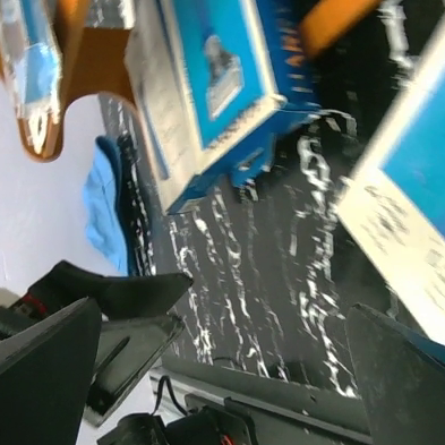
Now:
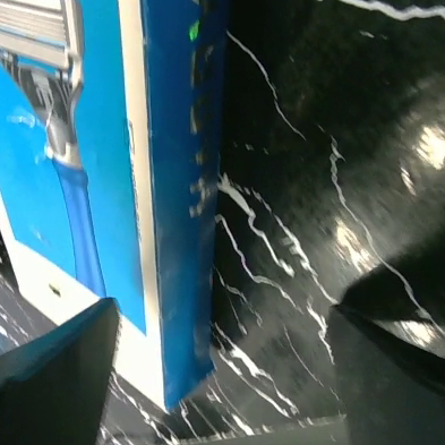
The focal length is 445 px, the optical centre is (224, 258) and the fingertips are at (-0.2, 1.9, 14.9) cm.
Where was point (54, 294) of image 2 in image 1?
[383, 227]
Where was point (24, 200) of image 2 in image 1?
[433, 142]
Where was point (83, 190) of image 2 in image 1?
out of view
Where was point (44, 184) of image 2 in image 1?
out of view
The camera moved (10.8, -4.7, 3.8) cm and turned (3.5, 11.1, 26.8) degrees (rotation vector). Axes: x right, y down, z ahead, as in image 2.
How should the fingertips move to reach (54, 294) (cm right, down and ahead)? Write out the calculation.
Match in image 1: (383, 227)
Lens distortion: small
Without the rotation = (383, 227) rotated by (-3.5, -11.1, -26.8) degrees = (270, 208)
Parallax in x = 270 − 54 = 216 px
Pixels from centre = 270 − 224 = 46 px
Depth = (focal length × move right − pixels from centre × move ahead) ÷ parallax = (445 × 10.8 − 46 × 3.8) ÷ 216 = (4806 − 174.8) ÷ 216 = 4631.2 ÷ 216 = 21.4 cm
Right of the camera = (x − centre x) × depth ÷ focal length = (54 − 224) × 21.4 ÷ 445 = -8.2 cm
Down from the camera = (y − centre y) × depth ÷ focal length = (294 − 258) × 21.4 ÷ 445 = 1.7 cm
From the fingertips = (right, down, depth) − fingertips = (-8.2, 1.7, 21.4) − (-0.2, 1.9, 14.9) = (-8.0, -0.2, 6.5) cm
Between the fingers? no
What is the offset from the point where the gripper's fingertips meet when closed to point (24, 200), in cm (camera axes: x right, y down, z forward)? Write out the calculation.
Match in image 1: (433, 142)
Lens distortion: small
Without the rotation = (433, 142) rotated by (-3.5, -11.1, -26.8) degrees = (274, 119)
Parallax in x = 274 − 24 = 250 px
Pixels from centre = 274 − 224 = 50 px
Depth = (focal length × move right − pixels from centre × move ahead) ÷ parallax = (445 × 10.8 − 50 × 3.8) ÷ 250 = (4806 − 190) ÷ 250 = 4616 ÷ 250 = 18.5 cm
Right of the camera = (x − centre x) × depth ÷ focal length = (24 − 224) × 18.5 ÷ 445 = -8.3 cm
Down from the camera = (y − centre y) × depth ÷ focal length = (200 − 258) × 18.5 ÷ 445 = -2.4 cm
From the fingertips = (right, down, depth) − fingertips = (-8.3, -2.4, 18.5) − (-0.2, 1.9, 14.9) = (-8.1, -4.3, 3.6) cm
Between the fingers? no
